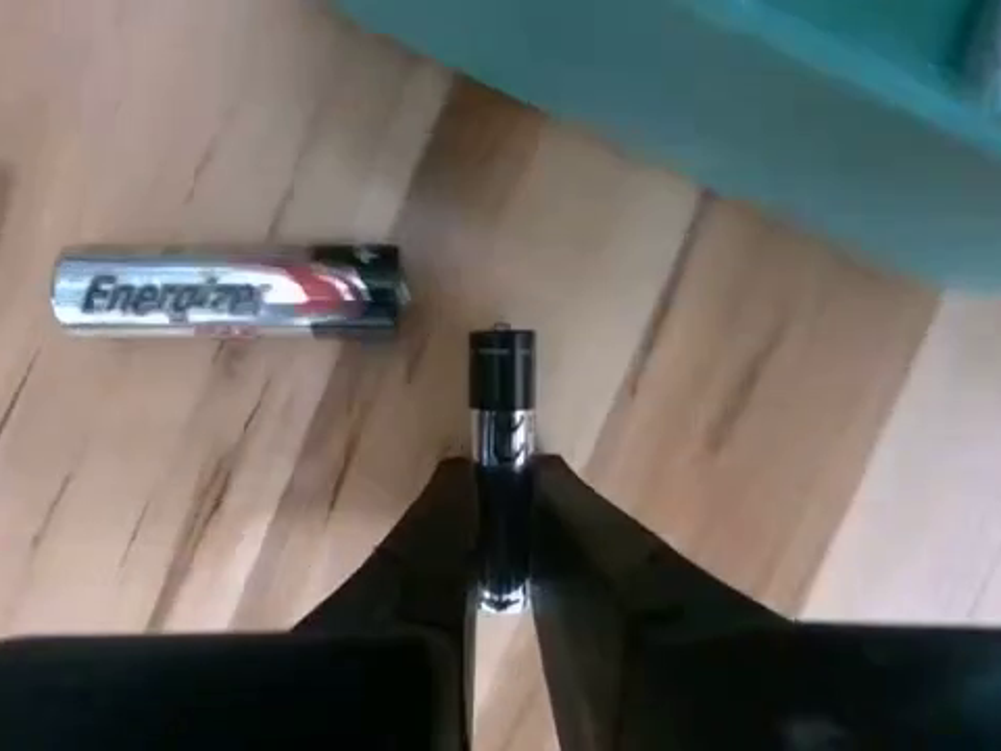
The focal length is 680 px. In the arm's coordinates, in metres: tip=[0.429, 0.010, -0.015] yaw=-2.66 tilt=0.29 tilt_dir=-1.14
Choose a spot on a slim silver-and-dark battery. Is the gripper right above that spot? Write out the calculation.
Slim silver-and-dark battery: at (501, 449)
Going straight down, the gripper lands at: (502, 494)
Gap right in the picture ≈ -0.002 m
Gap up in the picture ≈ 0.010 m
Picture right, in the arm's axes = (cos(yaw), sin(yaw)) = (cos(-2.66), sin(-2.66)) = (-0.886, -0.463)
Picture up, in the arm's axes = (-sin(yaw), cos(yaw)) = (0.463, -0.886)
Move = gap right × picture right + gap up × picture up = -0.002 × (-0.886, -0.463) + 0.010 × (0.463, -0.886) = (0.006, -0.008) m
Target = tip + move = (0.429, 0.010) + (0.006, -0.008) = (0.435, 0.002) m
Length of the move = √(0.006² + (-0.008)²) = 0.010 m
Lined up (within 0.02 m)? 0.010 < 0.02, so yes
